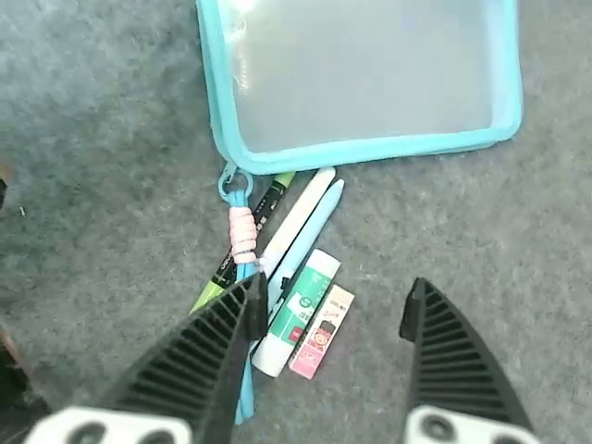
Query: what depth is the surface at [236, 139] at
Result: 25.7 cm
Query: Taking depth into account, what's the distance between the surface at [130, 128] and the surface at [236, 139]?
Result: 6.5 cm
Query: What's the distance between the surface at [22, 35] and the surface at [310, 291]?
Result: 23.2 cm
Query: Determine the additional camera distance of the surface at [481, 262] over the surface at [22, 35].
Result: 4.8 cm
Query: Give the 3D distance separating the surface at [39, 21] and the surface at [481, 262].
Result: 32.3 cm
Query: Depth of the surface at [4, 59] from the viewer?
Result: 24.5 cm
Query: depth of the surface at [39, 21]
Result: 24.8 cm
